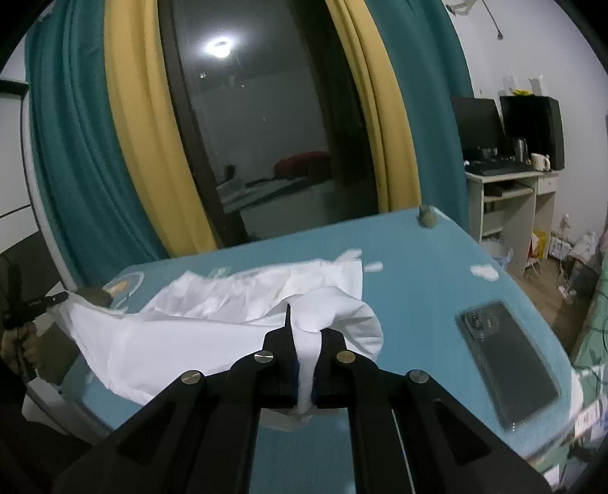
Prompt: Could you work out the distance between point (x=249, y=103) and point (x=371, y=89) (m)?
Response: It comes to 0.48 meters.

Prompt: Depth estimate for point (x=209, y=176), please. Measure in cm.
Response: The depth is 82 centimeters.

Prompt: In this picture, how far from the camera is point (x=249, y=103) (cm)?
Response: I'd estimate 79 centimeters.

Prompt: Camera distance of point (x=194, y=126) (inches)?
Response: The camera is 29 inches from point (x=194, y=126).

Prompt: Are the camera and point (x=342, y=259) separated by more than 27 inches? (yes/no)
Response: no

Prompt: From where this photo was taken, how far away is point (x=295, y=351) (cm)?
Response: Around 8 centimeters.

